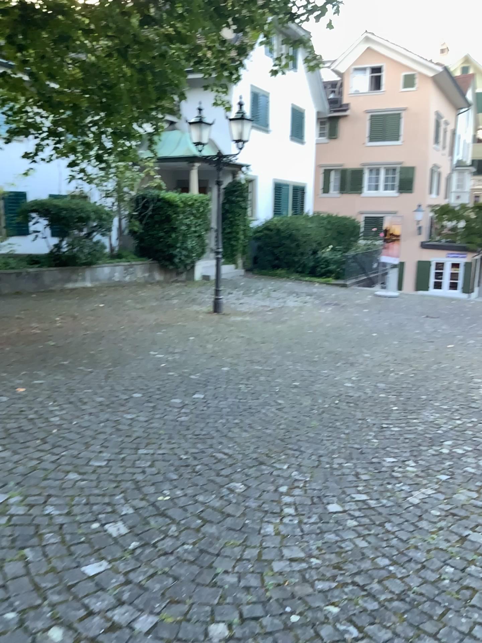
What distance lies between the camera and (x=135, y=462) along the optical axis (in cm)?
326

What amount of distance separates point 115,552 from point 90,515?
1.15 ft

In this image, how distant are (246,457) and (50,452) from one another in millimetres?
1226

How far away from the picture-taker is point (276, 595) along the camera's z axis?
2.09m

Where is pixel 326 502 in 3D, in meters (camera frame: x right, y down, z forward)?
(0.46, 1.01, 2.88)

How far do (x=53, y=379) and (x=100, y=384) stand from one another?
444 mm

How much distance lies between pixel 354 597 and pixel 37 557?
51.2 inches

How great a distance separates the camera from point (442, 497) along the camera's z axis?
118 inches

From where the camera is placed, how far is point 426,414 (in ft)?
15.0

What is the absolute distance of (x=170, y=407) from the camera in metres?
4.42

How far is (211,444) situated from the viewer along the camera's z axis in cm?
366

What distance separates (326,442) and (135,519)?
168cm

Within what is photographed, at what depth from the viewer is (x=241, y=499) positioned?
2.87 metres

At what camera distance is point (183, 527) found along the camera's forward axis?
255cm

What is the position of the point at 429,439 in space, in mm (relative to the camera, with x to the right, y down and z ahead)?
(1394, 921, 3957)

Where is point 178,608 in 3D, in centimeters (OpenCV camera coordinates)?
(-23, 109, 200)

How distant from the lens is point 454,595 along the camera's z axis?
2.14 meters
